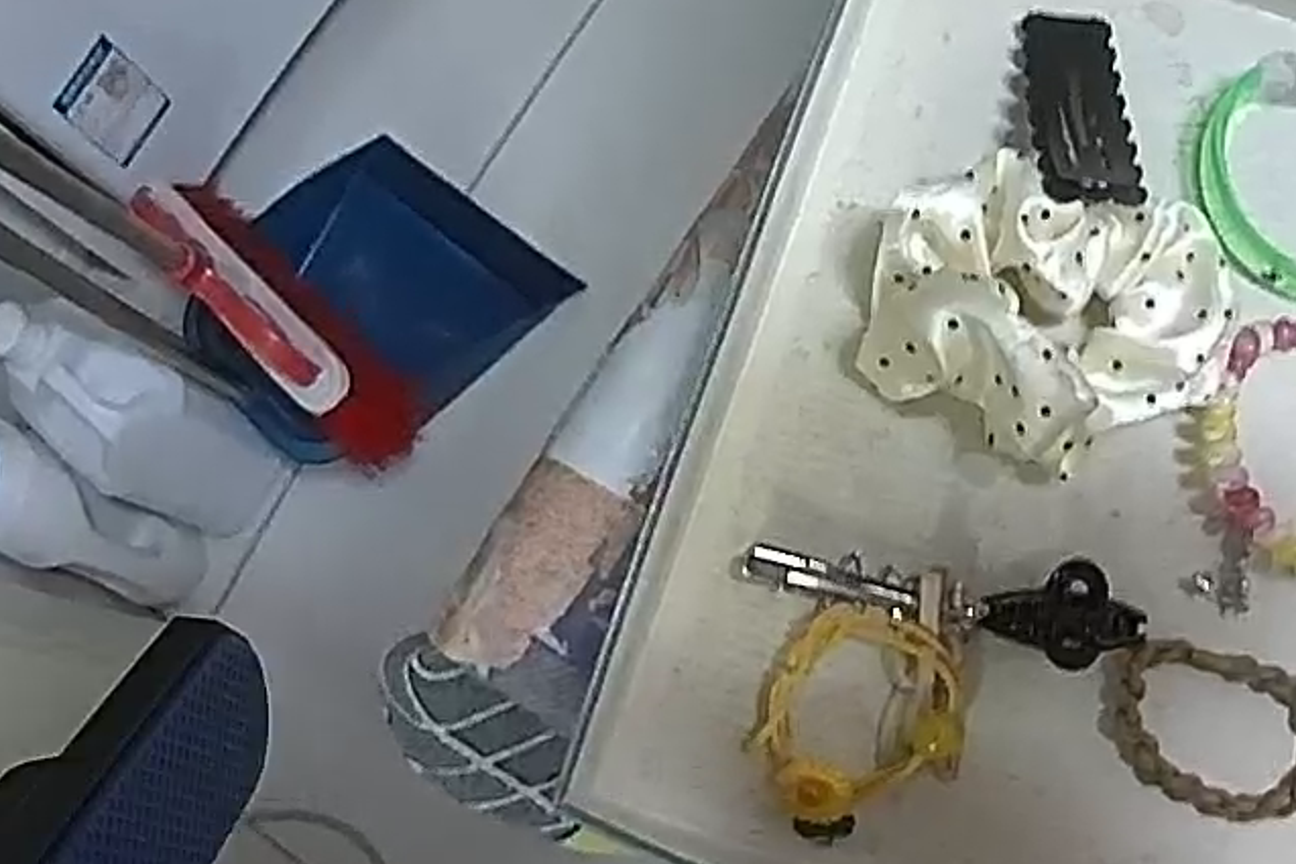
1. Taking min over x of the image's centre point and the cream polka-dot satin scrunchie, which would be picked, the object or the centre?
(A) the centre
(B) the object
A
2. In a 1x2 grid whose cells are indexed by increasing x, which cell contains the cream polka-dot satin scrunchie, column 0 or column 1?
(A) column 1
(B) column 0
A
